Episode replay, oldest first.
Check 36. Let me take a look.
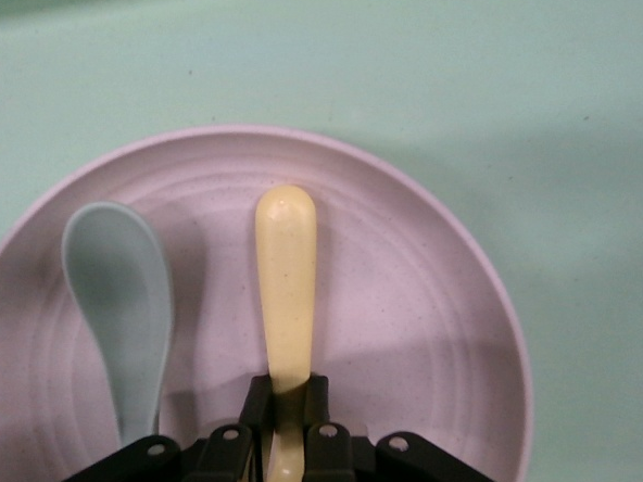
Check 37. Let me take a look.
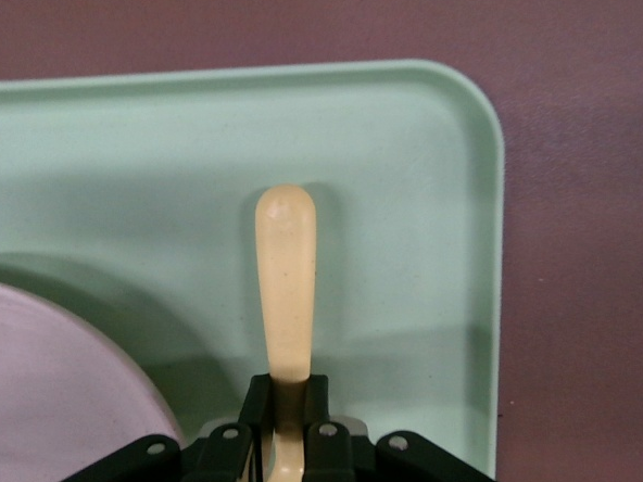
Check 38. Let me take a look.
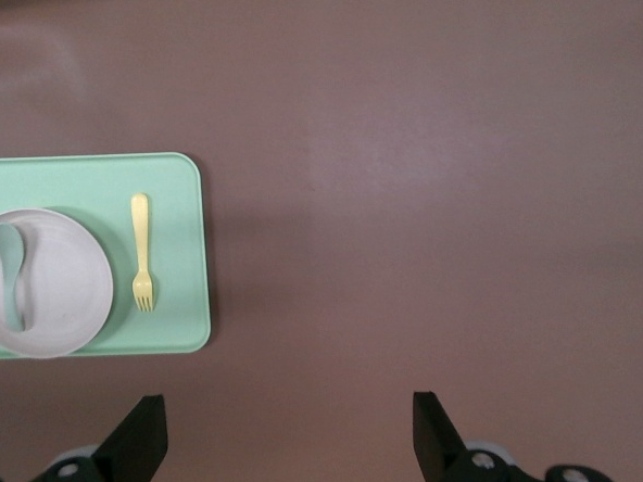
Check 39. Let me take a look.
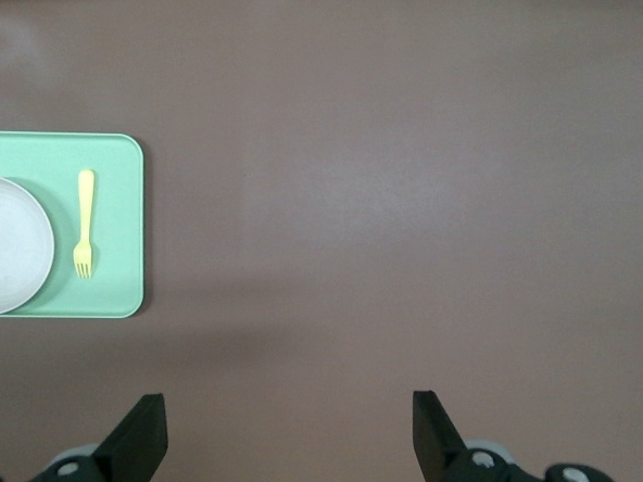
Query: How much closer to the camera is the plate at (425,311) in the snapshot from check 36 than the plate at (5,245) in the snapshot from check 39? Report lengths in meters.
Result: 0.435 m
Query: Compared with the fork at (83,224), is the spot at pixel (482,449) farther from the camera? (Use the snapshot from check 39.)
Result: No
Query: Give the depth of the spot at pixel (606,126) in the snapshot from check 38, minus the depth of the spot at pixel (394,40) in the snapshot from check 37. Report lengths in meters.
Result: 0.387 m
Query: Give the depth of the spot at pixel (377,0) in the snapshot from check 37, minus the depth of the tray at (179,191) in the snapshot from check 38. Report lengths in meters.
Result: -0.386 m
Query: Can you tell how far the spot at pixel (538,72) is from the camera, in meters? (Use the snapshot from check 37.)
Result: About 0.159 m
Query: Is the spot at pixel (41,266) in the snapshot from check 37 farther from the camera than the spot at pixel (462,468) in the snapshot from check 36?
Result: Yes
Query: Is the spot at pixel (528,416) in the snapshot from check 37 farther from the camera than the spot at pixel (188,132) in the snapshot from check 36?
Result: Yes
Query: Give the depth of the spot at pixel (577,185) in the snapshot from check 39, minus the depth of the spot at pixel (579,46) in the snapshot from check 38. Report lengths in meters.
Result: 0.101 m
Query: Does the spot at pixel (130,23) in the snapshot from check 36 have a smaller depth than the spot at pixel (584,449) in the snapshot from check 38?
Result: Yes
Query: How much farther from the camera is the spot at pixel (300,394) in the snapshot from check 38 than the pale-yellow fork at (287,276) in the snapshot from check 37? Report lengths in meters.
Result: 0.440 m
